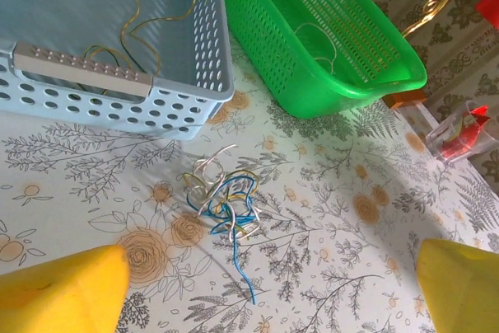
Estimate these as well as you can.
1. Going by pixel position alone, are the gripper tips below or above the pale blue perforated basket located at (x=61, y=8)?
below
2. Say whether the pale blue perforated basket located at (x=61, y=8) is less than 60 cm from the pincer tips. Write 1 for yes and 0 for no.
1
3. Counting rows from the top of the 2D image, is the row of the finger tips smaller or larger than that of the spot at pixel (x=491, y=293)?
smaller
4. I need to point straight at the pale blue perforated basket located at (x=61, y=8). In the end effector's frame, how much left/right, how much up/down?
21.3 cm to the left and 5.2 cm up
